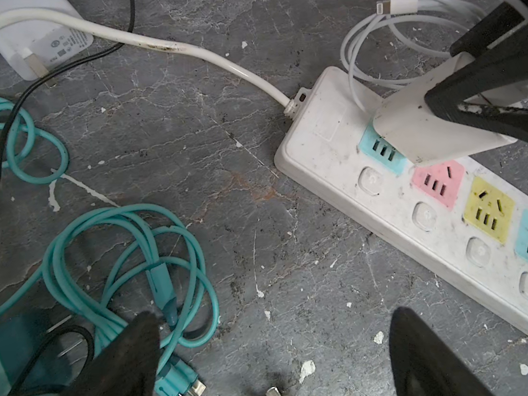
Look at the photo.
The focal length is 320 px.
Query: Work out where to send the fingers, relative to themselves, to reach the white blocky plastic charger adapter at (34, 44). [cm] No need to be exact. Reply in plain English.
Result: The end effector reaches the white blocky plastic charger adapter at (34, 44) with its fingertips after moving 15 centimetres to the left, 5 centimetres up and 14 centimetres forward.
